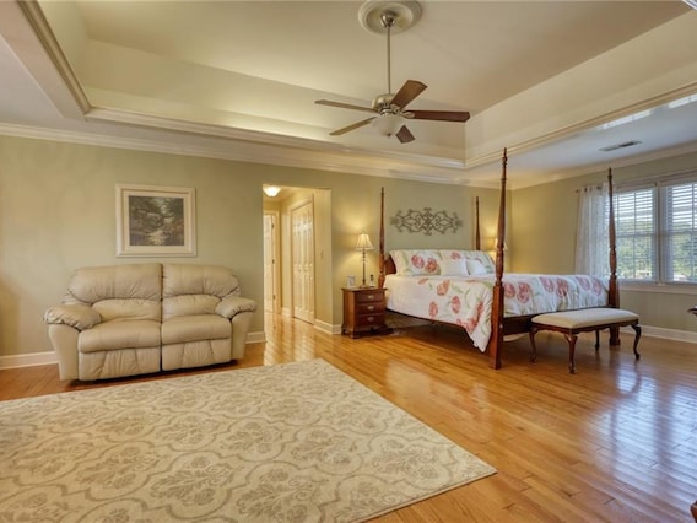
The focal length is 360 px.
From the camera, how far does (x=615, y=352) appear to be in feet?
13.0

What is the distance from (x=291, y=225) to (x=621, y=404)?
543 centimetres

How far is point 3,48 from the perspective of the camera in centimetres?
235

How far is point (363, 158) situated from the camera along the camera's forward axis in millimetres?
5033

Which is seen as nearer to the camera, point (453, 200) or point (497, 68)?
point (497, 68)

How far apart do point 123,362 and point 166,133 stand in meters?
2.37

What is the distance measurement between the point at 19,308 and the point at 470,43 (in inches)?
202

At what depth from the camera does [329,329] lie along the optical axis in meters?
5.21

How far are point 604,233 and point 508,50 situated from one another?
11.2 ft

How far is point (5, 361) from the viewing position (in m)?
3.63

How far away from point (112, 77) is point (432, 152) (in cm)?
398

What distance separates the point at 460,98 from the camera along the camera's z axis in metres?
4.30

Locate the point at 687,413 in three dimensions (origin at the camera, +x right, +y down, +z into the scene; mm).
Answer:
(2318, 1035, 2415)

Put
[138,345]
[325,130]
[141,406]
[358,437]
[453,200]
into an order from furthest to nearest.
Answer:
[453,200] > [325,130] > [138,345] > [141,406] > [358,437]

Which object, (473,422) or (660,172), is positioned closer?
(473,422)

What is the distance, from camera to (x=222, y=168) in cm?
453

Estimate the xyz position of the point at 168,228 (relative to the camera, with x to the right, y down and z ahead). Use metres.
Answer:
(-2.14, -0.39, 4.25)

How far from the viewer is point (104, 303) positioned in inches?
144

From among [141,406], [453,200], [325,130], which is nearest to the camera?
[141,406]

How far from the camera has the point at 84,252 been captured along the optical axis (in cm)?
392

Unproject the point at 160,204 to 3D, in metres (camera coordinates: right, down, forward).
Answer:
(-2.21, -0.67, 4.20)

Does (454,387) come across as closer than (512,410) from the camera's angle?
No

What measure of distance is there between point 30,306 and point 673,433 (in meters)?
5.53
